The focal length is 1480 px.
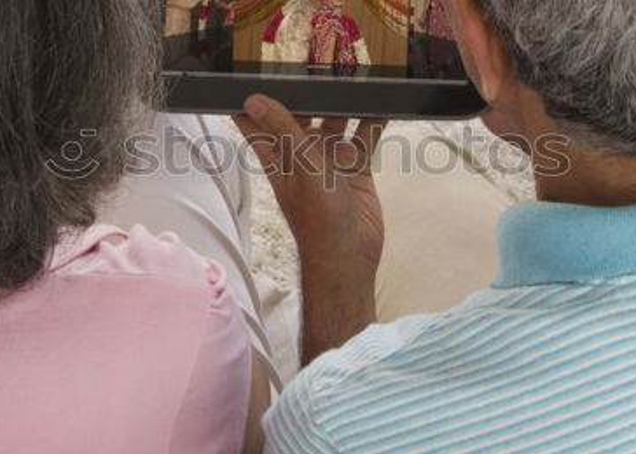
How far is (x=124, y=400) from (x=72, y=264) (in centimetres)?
10

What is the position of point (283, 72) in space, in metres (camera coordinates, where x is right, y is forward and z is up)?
(-0.03, 1.35, 0.14)

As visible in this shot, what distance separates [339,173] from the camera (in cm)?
136

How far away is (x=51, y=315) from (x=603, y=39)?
379 millimetres

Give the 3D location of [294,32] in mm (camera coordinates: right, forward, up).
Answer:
(-22, 1360, 179)

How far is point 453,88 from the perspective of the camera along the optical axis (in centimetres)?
126

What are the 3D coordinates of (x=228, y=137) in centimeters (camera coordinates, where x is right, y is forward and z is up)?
(-10, 159, 10)

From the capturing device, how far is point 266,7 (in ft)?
4.45

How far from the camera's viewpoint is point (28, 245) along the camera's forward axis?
94 cm

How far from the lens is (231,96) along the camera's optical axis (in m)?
1.28

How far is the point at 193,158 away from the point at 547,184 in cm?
55

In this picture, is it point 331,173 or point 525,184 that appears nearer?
point 331,173

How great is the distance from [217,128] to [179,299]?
68cm

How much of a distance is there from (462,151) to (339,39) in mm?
387

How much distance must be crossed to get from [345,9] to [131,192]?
0.26 metres

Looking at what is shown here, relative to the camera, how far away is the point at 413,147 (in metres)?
1.69

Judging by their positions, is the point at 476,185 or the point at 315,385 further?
the point at 476,185

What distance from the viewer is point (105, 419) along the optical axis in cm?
93

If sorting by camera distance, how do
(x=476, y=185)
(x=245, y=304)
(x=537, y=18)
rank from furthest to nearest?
(x=476, y=185) → (x=245, y=304) → (x=537, y=18)

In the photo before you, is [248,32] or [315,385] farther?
[248,32]

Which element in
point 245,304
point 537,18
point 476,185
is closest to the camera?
point 537,18

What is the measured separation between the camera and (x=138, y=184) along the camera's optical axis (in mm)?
1397

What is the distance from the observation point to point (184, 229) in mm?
1363
